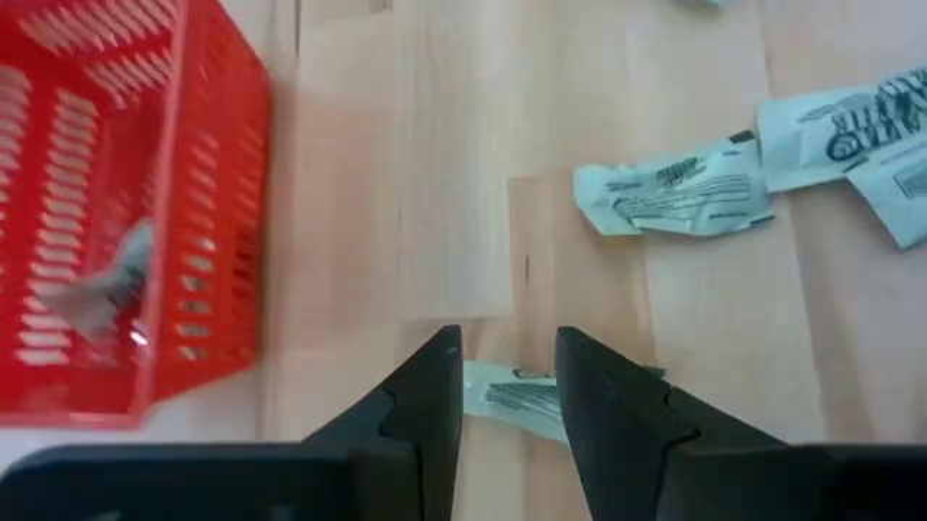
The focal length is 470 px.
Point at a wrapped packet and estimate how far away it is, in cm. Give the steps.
Position in the image: (514, 395)
Opposite edges: (510, 423), (523, 371)
Size in the image = sqrt((523 - 510)^2 + (423 - 371)^2) = 54 px
True size ≈ 1.7 cm
Distance = focal length * true size / size in the image = 470 * 1.7 / 54 = 14.8 cm
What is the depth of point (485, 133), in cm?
17.1
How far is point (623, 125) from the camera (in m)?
0.159
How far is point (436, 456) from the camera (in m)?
0.068
